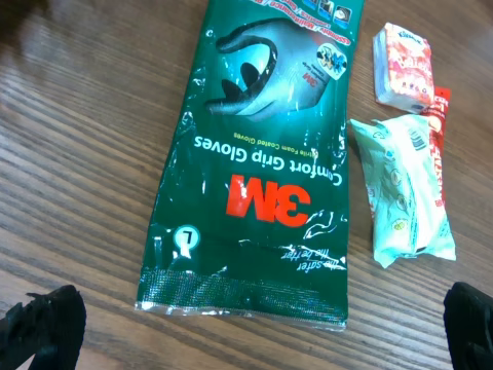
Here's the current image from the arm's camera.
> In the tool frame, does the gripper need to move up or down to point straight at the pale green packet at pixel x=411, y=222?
Go down.
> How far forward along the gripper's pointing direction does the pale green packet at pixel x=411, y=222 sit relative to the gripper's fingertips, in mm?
137 mm from the fingertips.
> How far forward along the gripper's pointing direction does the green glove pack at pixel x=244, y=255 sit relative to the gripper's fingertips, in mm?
103 mm from the fingertips.
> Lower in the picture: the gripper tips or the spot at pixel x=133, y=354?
The spot at pixel x=133, y=354 is lower in the picture.
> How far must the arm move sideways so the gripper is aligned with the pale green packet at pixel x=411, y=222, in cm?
It's 10.3 cm to the right.
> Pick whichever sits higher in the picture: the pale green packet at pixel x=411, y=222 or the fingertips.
In the picture, the pale green packet at pixel x=411, y=222 appears higher than the fingertips.
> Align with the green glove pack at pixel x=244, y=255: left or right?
Left, no doubt.
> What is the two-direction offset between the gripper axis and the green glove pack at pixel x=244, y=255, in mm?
Move the gripper 17 mm to the left and 63 mm down.
